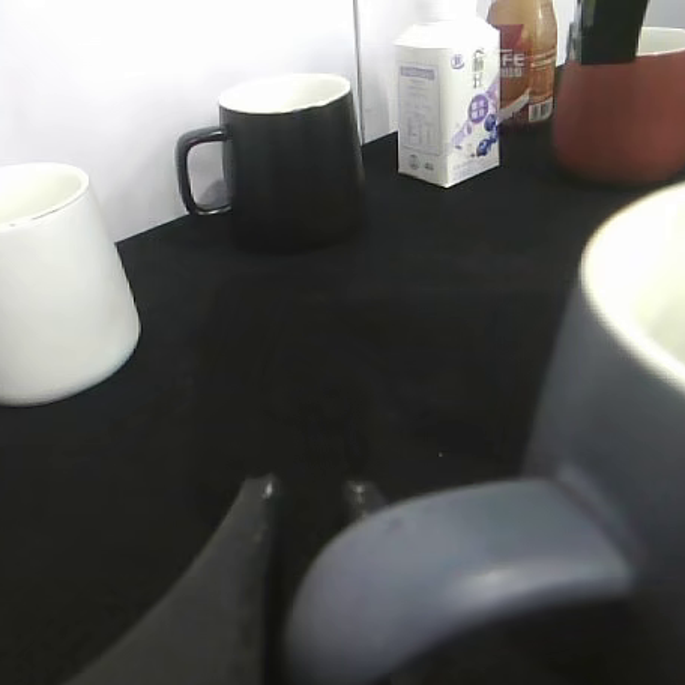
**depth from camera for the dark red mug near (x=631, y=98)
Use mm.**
approx. 439 mm

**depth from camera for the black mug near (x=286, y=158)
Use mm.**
approx. 419 mm

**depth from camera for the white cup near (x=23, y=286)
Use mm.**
approx. 310 mm

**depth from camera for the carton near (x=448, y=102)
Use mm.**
approx. 475 mm

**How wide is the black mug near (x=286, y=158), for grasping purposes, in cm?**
approx. 11.0 cm

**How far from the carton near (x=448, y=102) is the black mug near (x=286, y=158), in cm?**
approx. 12.7 cm

